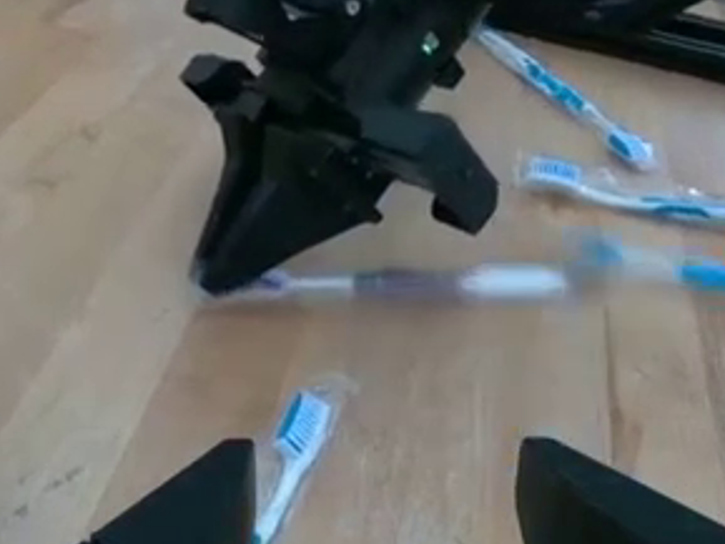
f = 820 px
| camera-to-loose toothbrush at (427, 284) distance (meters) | 0.400 |
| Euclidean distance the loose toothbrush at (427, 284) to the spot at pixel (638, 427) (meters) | 0.116 |
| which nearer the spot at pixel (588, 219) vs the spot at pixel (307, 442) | spot at pixel (307, 442) |
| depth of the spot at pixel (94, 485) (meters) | 0.281 |
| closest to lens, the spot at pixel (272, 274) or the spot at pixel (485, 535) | spot at pixel (485, 535) |
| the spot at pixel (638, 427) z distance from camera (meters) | 0.353 |
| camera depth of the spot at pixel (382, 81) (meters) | 0.335 |
